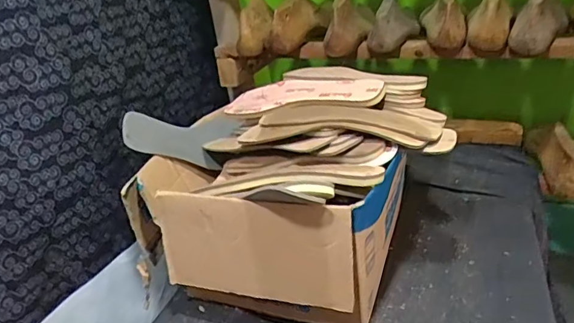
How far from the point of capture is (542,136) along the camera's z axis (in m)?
0.861

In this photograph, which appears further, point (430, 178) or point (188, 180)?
point (430, 178)

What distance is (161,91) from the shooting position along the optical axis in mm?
889

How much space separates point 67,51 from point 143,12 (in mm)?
196

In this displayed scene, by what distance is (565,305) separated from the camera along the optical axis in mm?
838

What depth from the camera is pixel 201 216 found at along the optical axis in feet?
1.782

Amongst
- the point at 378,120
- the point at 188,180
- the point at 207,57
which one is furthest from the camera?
the point at 207,57

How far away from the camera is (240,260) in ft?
1.754

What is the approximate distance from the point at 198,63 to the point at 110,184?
13.54 inches

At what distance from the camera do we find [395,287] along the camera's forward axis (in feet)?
2.012

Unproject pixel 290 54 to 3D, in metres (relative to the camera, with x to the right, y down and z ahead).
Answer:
(0.006, -0.187, 0.847)

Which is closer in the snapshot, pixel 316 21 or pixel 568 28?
pixel 568 28

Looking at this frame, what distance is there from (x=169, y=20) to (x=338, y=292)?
0.630 m

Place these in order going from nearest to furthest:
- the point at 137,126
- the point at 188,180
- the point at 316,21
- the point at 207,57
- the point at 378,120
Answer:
the point at 378,120 → the point at 137,126 → the point at 188,180 → the point at 316,21 → the point at 207,57

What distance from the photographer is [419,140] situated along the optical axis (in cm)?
54.4

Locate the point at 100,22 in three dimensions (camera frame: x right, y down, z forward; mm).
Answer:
(-287, -215, 744)

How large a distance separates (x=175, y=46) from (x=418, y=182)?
1.691 feet

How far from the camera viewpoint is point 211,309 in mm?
615

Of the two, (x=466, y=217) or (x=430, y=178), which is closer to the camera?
(x=466, y=217)

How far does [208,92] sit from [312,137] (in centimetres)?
47.5

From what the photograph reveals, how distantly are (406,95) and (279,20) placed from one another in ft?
0.992

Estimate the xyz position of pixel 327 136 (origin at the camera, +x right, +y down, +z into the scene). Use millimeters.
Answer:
(49, -30, 586)

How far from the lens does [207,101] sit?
101.3cm
